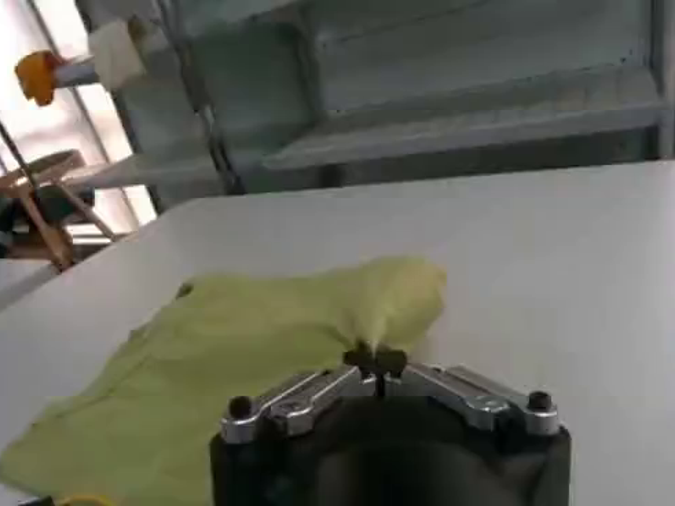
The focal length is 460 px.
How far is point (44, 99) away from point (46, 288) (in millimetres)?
1197

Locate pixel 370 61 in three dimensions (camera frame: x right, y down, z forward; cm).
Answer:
(9.7, -54.9, 131.2)

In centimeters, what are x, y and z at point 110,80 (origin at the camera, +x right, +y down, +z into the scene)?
(-64.3, -48.9, 133.6)

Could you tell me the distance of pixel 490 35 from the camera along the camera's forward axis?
1129 millimetres

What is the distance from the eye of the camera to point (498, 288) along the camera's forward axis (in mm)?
319

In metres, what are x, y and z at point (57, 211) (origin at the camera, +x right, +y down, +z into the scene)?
(-1.499, -0.223, 2.522)

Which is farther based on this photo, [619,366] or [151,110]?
[151,110]

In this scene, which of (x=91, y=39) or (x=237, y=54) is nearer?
(x=237, y=54)

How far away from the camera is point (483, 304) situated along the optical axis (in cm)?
30.7

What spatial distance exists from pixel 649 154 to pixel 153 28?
133.0cm

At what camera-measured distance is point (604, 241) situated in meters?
0.330

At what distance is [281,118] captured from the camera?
4.310 ft

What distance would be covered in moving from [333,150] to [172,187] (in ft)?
3.413

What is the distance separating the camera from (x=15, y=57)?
240.1 centimetres

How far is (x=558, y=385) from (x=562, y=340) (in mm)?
36

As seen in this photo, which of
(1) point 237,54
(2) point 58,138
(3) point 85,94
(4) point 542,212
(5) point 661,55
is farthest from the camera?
(2) point 58,138

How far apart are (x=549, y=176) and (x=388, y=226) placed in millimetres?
176

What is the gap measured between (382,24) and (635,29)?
2.023 ft

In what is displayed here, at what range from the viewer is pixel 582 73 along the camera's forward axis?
104.6 centimetres

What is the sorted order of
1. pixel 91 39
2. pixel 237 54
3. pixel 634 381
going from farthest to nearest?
pixel 91 39
pixel 237 54
pixel 634 381

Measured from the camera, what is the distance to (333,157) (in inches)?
44.07

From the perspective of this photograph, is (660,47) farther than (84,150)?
No

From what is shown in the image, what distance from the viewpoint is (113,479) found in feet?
0.833
